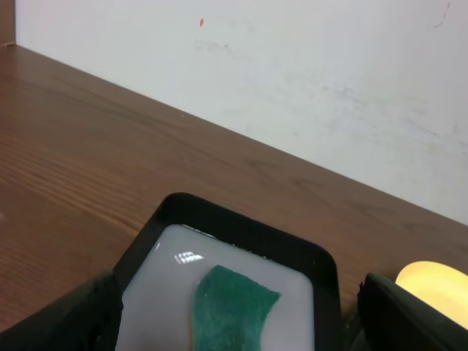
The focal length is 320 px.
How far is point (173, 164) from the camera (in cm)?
45.3
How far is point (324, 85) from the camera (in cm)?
53.9
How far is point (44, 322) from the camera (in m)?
0.062
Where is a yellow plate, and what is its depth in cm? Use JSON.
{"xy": [439, 284], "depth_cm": 36.6}
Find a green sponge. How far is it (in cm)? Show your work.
Location: (233, 302)
Opposite edges: (193, 303), (262, 328)
Apparent span = √((262 - 193)² + (328 - 303)²) = 73 px
Physical span ≈ 5.7 cm
Distance from the camera = focal length · physical span / apparent span = 320 · 5.7 / 73 = 25.0 cm
